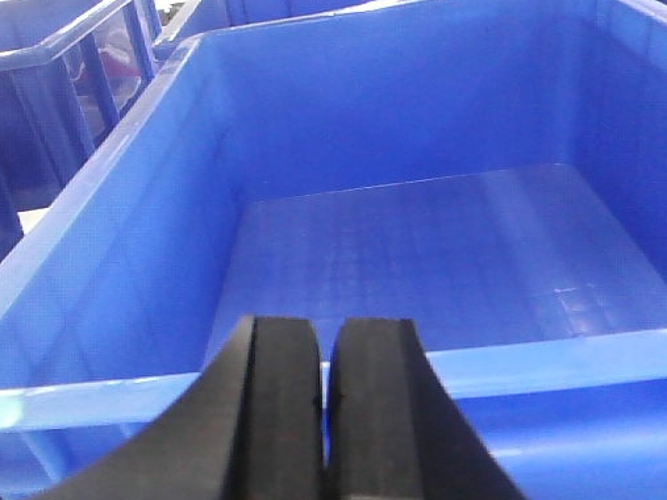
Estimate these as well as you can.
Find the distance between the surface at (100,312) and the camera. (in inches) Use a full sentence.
The range from the camera to the surface at (100,312) is 11.1 in.
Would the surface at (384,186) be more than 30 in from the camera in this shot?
No.
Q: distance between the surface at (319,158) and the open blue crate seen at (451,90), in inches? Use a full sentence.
The segment joining the surface at (319,158) and the open blue crate seen at (451,90) has a length of 5.0 in.
